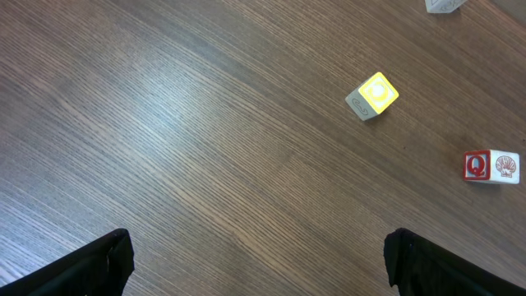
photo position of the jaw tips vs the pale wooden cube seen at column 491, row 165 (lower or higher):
lower
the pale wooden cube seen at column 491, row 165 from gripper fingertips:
26.5 cm
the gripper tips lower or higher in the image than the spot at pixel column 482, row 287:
higher
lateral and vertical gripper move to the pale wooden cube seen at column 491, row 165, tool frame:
right: 21.5 cm, down: 5.2 cm
